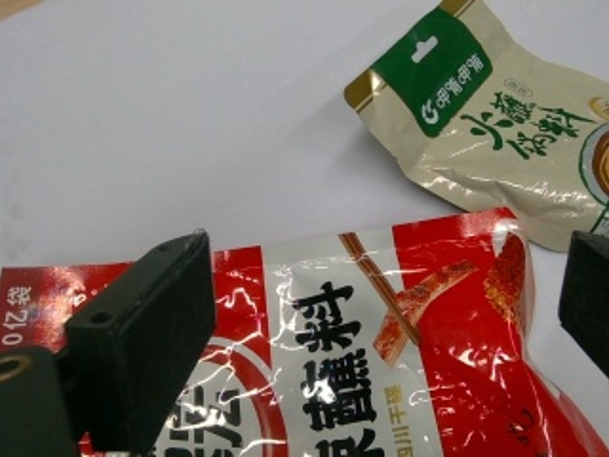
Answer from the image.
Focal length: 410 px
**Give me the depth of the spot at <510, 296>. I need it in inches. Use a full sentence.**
The distance from the camera to the spot at <510, 296> is 5.8 inches.

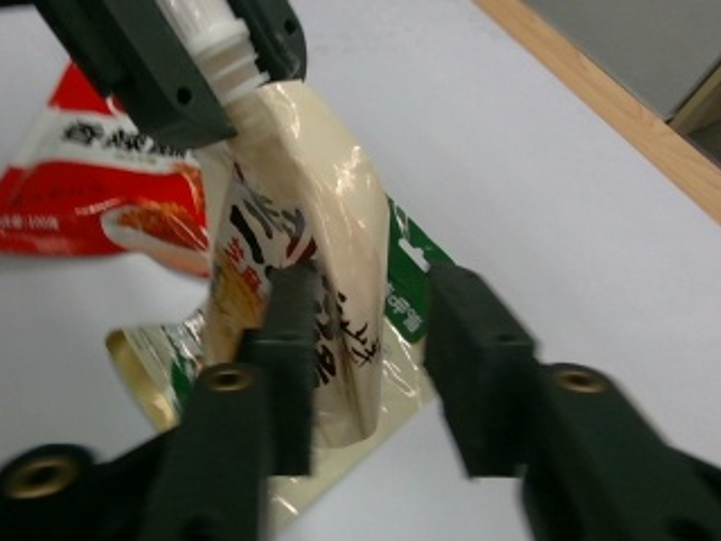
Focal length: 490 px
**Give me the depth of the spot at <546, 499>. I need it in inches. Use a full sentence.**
The distance from the camera to the spot at <546, 499> is 2.6 inches.

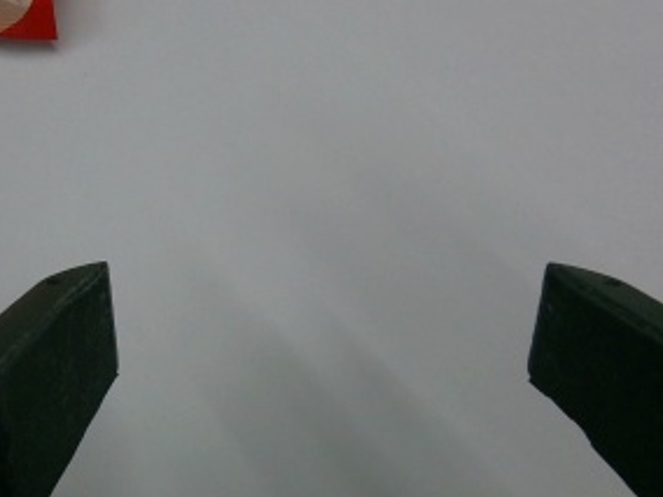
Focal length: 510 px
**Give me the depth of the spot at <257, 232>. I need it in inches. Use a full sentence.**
The distance from the camera to the spot at <257, 232> is 6.2 inches.

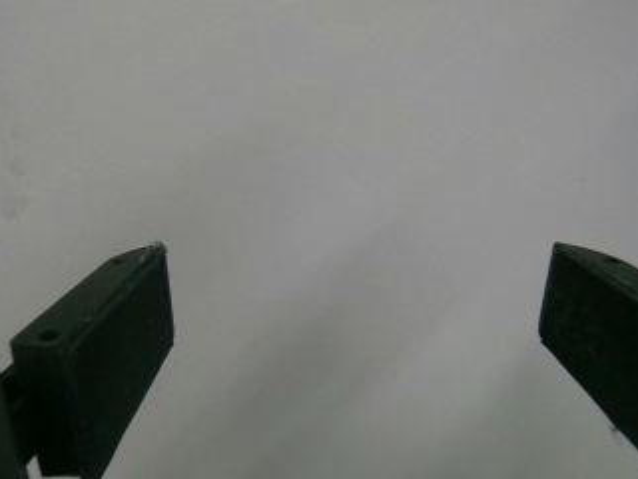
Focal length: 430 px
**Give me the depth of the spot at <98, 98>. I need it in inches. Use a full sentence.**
The distance from the camera to the spot at <98, 98> is 8.6 inches.

